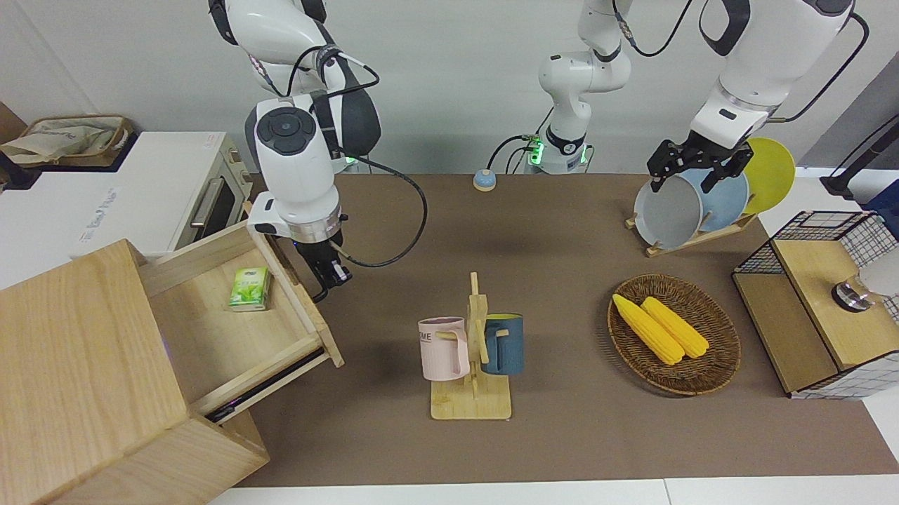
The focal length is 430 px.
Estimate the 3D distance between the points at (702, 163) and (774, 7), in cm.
24.7
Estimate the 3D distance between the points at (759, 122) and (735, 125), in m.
0.04
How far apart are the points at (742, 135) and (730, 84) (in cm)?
7.2
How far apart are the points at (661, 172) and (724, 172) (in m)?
0.10
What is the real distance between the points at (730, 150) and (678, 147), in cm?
7.1
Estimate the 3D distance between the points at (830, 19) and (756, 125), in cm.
13.9
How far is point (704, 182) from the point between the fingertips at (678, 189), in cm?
4.5
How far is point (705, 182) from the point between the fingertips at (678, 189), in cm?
4.6
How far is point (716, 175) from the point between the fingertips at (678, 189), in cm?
6.0
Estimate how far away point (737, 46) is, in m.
0.57
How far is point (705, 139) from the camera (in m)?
0.65
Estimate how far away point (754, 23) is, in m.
0.54
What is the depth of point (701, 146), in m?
0.66
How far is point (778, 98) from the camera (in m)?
0.56
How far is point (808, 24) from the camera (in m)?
0.49
